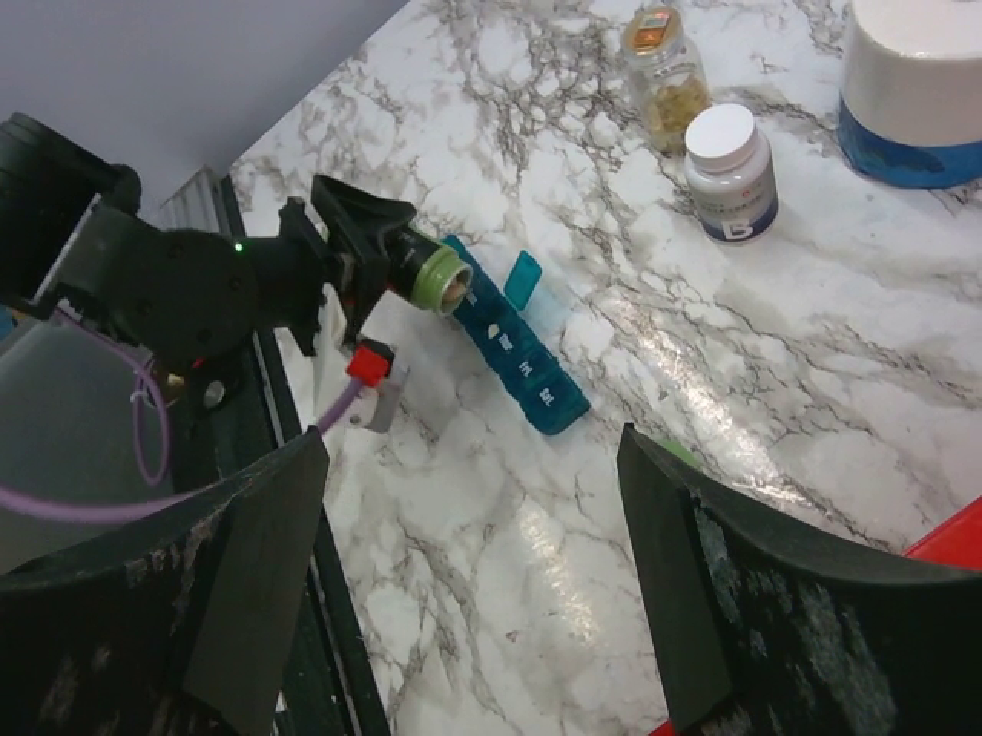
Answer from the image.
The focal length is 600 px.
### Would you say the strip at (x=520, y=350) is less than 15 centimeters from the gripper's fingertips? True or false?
false

